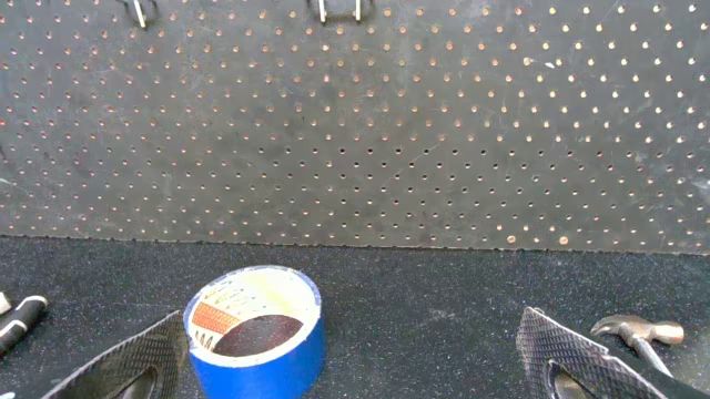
> If the tape roll at pixel (252, 320) were turned to face the hammer at pixel (635, 328), would it be facing to the right or left in the photo?
Right
> If the gripper drifted off the tape roll at pixel (252, 320) and ended up over the hammer at pixel (635, 328), which way did it drift, right or left?
Right
> Which way should the camera turn, left or right, for the pegboard at pixel (474, 123) to leave the frame before whatever is at the centre of the current view does?
Left
